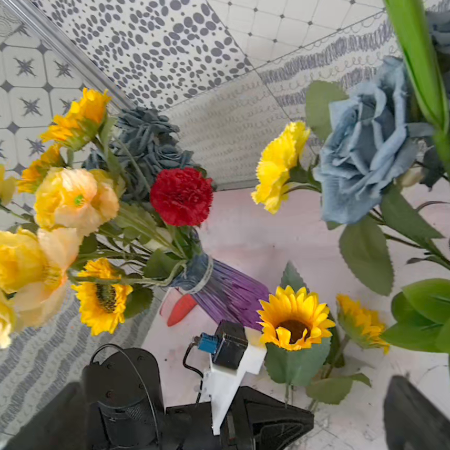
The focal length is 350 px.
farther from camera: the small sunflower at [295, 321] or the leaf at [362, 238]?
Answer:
Farther: the small sunflower
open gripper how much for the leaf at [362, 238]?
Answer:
Approximately 2.7 centimeters.
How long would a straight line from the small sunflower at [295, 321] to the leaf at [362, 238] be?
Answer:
Approximately 14.1 centimeters.
